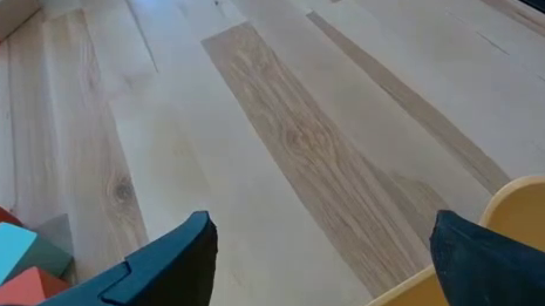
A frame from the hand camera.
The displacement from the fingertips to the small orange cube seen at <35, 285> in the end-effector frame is 13.0 cm to the left, 6.0 cm down and 5.1 cm forward.
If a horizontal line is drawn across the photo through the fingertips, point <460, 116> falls above it.
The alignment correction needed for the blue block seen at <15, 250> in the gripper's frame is 15.0 cm to the left and 5.2 cm down.
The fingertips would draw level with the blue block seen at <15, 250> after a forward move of 6.9 cm.
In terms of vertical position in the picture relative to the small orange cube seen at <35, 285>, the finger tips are further up.
